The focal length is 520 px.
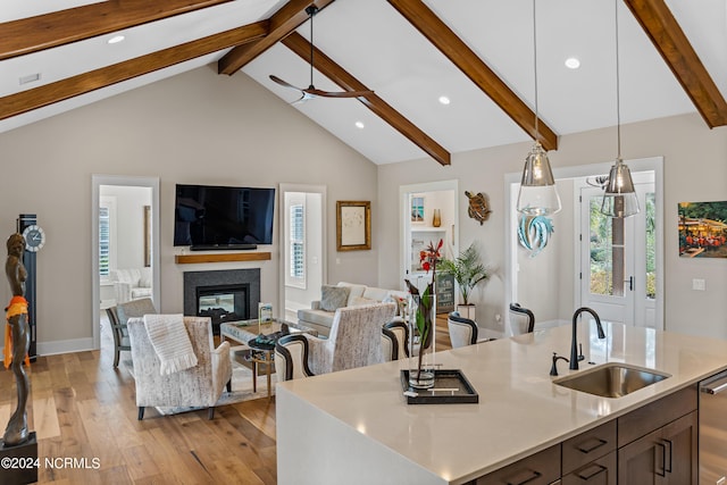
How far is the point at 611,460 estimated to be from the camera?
2.01m

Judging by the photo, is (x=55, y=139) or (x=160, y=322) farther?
(x=55, y=139)

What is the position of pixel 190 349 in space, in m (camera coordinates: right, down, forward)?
(-1.39, 0.86, 4.14)

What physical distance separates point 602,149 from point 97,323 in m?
6.84

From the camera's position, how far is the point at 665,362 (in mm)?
2711

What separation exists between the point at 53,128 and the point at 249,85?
112 inches

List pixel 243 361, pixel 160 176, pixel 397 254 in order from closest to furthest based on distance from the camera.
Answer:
pixel 243 361
pixel 160 176
pixel 397 254

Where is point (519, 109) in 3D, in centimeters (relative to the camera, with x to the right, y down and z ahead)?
(189, -161, 625)

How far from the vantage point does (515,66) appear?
5664 millimetres

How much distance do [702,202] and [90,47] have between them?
19.5 feet

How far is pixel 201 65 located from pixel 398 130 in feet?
10.0

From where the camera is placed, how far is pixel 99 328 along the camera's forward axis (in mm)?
6941

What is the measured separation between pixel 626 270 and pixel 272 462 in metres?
5.87

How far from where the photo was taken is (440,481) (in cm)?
145

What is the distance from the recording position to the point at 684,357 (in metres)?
2.83

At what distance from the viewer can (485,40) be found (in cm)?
542

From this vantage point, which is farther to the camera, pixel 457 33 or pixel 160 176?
pixel 160 176

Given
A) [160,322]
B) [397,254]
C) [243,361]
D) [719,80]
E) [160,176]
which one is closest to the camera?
[160,322]

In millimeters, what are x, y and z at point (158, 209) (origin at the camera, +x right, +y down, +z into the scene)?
(-2944, -473, 7398)

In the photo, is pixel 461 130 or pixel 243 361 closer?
pixel 243 361

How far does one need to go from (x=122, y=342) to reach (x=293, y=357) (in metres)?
3.17

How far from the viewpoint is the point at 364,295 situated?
7.15 m

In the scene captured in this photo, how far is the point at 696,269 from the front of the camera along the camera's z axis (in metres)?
5.32
